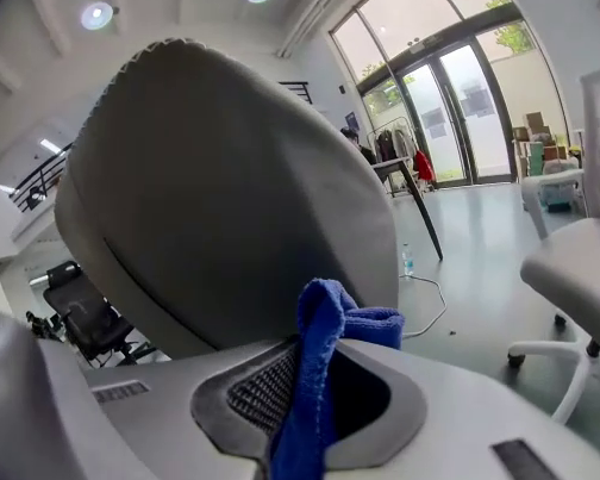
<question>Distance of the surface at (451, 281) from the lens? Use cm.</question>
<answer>approximately 86.8 centimeters</answer>
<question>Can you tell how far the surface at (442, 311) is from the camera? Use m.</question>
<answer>approximately 0.715 meters</answer>
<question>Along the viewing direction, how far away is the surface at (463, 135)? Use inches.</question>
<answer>approximately 90.5 inches</answer>
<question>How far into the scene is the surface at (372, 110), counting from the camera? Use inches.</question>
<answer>approximately 140.4 inches</answer>
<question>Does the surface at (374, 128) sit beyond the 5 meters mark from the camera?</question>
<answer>no</answer>
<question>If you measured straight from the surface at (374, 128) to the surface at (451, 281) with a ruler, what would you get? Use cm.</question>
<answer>approximately 424.6 centimeters</answer>
